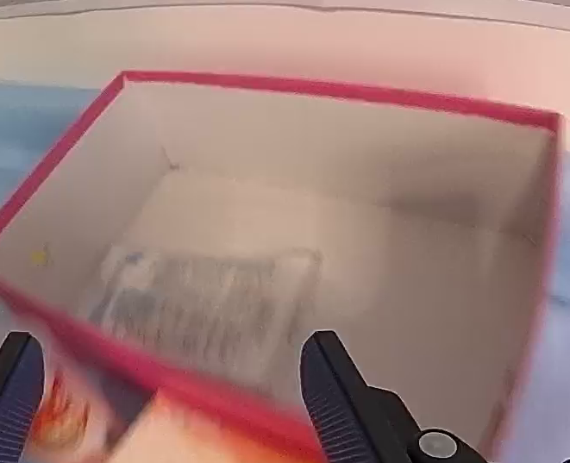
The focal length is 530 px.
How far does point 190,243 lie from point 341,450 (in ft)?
0.869

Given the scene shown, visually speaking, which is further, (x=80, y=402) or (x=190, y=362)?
(x=190, y=362)

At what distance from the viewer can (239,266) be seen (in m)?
0.320

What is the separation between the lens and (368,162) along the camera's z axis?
12.02 inches

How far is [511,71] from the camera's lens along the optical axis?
0.265 metres

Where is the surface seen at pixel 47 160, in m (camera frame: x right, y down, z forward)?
(-0.143, -0.043, 0.299)

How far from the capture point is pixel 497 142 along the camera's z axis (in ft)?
0.842

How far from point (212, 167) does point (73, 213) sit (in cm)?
10.2

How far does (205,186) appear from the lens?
37.1 centimetres

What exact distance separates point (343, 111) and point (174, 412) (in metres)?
0.178

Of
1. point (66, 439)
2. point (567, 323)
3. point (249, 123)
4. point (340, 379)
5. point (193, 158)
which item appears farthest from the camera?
point (193, 158)

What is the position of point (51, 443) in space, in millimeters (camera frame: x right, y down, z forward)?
(-89, 86, 185)

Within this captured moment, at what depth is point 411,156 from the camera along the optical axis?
288mm

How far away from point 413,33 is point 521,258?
0.452ft

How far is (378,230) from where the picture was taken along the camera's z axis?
317 millimetres

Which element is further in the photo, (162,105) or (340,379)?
(162,105)

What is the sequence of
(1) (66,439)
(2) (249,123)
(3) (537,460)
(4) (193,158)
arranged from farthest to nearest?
1. (4) (193,158)
2. (2) (249,123)
3. (3) (537,460)
4. (1) (66,439)

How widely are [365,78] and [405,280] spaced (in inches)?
4.87

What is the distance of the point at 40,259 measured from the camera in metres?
0.300

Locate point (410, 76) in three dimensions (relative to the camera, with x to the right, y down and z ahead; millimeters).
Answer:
(77, -89, 300)

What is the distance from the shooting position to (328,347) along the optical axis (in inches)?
4.07

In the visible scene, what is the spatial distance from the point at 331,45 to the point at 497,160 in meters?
0.122
